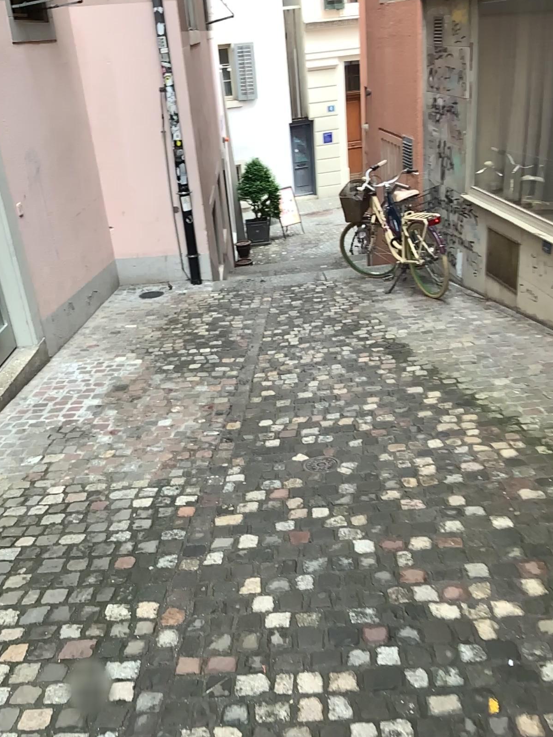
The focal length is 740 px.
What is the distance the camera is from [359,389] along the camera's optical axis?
4.61 meters

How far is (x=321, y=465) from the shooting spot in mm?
3660

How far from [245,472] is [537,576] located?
1519mm

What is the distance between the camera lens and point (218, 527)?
3.18 meters

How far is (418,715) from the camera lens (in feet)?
6.85

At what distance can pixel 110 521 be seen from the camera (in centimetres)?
332

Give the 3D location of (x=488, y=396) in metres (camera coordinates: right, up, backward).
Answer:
(1.22, -0.16, -4.27)

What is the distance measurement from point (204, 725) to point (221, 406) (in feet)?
8.58

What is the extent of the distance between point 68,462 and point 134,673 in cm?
187

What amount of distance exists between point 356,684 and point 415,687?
6.8 inches

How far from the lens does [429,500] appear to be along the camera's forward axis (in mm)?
3216

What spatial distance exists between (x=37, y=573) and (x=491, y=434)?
2263 millimetres

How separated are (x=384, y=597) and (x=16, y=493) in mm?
1977

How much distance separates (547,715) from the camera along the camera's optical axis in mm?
2062

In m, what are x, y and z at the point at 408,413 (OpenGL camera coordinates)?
(0.74, -0.26, -4.16)

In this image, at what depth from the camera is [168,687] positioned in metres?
2.25

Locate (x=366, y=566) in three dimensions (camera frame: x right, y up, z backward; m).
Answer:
(0.34, -0.75, -2.79)

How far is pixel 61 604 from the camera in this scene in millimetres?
2699
